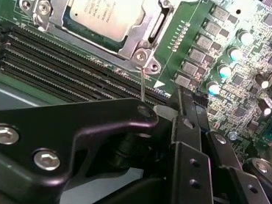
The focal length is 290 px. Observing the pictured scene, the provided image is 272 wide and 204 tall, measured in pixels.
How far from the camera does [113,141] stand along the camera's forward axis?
10.5 cm

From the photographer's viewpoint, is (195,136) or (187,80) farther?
(187,80)

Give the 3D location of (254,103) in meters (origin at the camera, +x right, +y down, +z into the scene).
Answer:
(0.090, 0.001, 0.215)

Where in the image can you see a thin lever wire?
(143, 81)

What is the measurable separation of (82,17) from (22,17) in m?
0.043

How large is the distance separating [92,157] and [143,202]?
29 millimetres

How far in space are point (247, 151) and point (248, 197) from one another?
0.157 meters

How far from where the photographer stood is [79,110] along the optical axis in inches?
3.78

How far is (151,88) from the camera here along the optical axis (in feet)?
0.717

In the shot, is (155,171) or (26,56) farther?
(26,56)

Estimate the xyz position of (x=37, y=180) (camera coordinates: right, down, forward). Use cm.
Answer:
(-2.2, 1.8, 6.7)

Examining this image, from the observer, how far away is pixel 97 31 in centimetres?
19.7

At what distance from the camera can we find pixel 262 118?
0.219 m

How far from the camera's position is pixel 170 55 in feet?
0.678

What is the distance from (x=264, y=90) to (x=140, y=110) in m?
0.137

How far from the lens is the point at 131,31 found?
19.6 centimetres

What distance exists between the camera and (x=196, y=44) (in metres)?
0.201

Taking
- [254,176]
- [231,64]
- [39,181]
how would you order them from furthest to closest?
[231,64] → [254,176] → [39,181]
